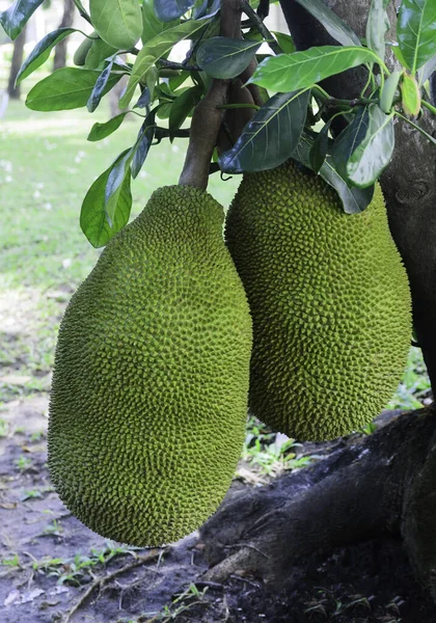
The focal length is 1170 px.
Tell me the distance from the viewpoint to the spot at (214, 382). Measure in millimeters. 1369
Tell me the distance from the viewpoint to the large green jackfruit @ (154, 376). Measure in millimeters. 1354
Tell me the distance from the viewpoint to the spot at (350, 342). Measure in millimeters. 1394
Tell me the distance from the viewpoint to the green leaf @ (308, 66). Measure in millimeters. 1234
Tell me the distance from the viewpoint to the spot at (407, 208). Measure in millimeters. 1505
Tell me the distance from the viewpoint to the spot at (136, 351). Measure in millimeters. 1354
